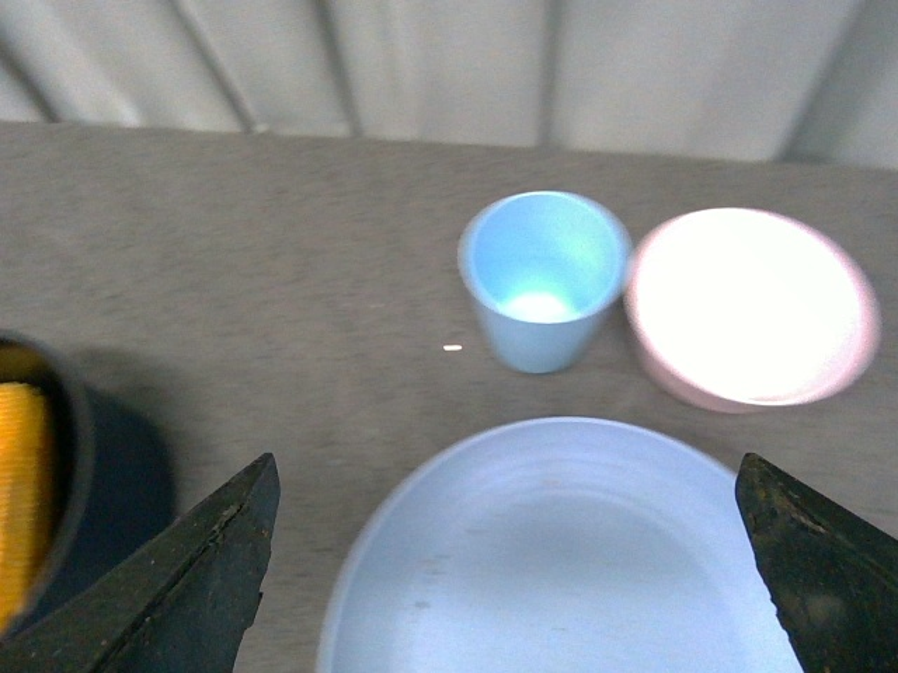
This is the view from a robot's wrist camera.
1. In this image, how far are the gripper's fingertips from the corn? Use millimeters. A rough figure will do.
271 mm
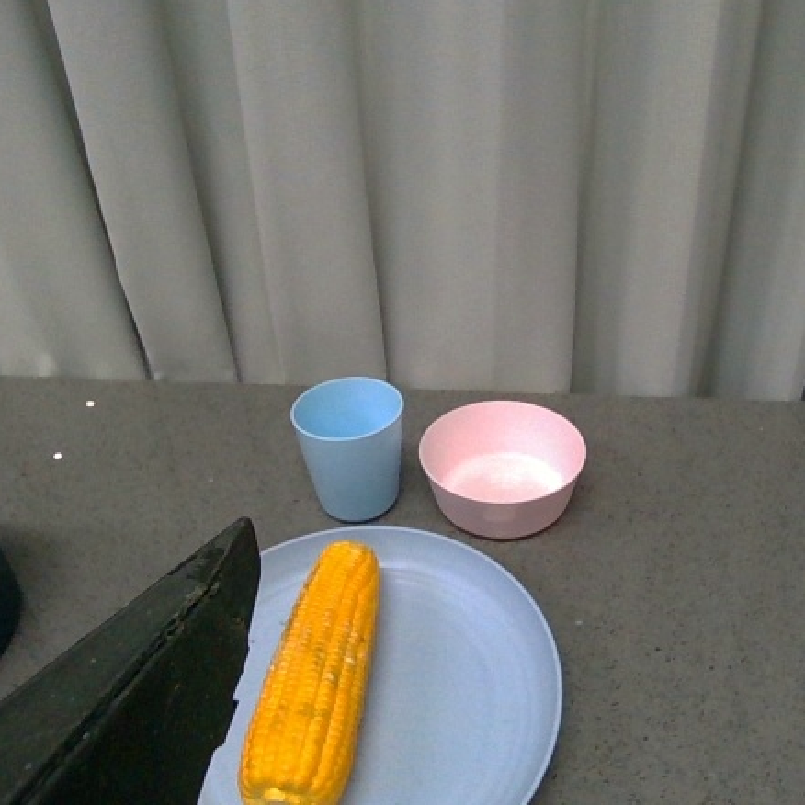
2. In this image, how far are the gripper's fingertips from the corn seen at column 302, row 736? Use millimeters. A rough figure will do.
285 mm
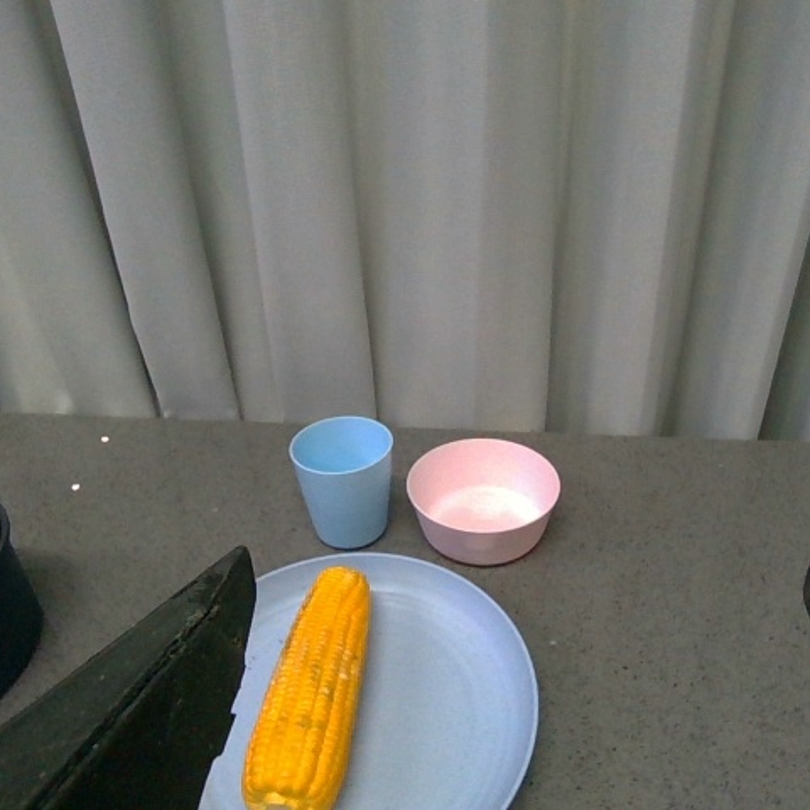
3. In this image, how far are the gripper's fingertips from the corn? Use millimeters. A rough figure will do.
286 mm
